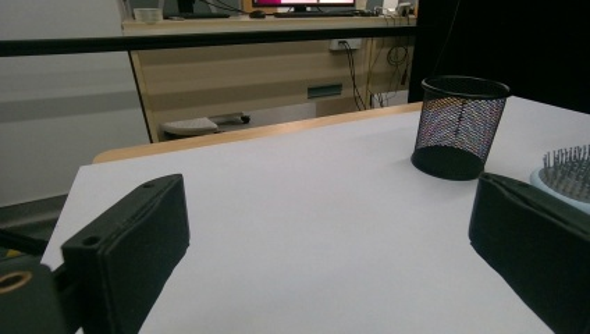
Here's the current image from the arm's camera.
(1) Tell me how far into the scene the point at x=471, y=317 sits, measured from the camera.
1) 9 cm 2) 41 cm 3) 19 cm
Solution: 3
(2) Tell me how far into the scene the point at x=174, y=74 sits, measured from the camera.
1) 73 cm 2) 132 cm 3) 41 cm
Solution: 2
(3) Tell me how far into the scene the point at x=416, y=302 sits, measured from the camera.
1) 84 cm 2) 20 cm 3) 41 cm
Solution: 2
